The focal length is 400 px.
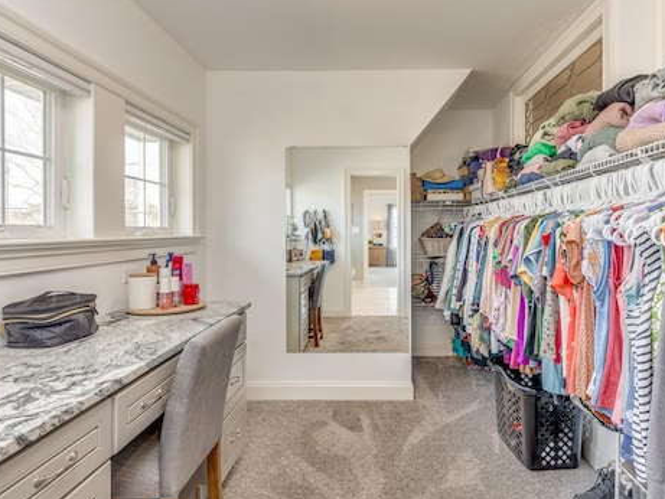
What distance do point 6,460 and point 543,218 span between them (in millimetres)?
1879

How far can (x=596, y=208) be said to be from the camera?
1376 millimetres

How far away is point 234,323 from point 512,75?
273cm

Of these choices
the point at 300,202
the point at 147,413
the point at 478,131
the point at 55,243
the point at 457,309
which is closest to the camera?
the point at 147,413

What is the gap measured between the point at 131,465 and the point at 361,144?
234 centimetres

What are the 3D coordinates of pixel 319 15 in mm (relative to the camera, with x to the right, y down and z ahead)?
(-61, -1328, 2201)

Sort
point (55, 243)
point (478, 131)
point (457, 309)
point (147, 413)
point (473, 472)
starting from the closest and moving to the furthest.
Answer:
1. point (147, 413)
2. point (55, 243)
3. point (473, 472)
4. point (457, 309)
5. point (478, 131)

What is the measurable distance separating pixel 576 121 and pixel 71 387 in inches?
89.0

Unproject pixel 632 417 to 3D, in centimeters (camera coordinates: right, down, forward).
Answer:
(76, 43, 94)

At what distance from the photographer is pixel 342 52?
8.68 feet

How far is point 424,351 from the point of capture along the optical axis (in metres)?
3.88

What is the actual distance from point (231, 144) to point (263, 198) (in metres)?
0.48

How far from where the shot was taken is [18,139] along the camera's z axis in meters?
1.72

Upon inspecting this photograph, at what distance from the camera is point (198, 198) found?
9.91ft

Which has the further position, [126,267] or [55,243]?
[126,267]

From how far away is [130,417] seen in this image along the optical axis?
4.26ft

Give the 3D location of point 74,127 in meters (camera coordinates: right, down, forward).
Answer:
(-1.17, -0.57, 1.94)

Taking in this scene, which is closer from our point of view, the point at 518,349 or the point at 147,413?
the point at 147,413

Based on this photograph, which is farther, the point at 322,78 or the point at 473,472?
the point at 322,78

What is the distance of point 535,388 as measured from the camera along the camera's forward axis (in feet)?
6.58

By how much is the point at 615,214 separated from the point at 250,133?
2573 mm

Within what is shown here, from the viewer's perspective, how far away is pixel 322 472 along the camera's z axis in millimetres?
2126

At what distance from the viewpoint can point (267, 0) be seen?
2.10 meters
